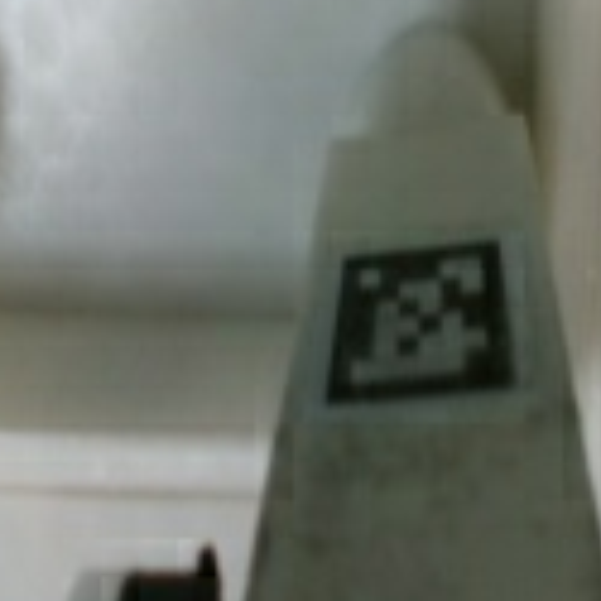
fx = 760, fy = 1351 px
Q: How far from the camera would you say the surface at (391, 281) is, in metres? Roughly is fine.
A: about 0.09 metres
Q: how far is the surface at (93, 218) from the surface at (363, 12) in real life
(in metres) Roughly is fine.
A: about 0.06 metres
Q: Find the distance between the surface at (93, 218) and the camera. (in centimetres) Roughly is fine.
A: about 16 centimetres
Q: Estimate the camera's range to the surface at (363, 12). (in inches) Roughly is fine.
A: about 6 inches
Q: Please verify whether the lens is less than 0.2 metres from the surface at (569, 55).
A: yes
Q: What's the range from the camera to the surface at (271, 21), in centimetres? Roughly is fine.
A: about 14 centimetres
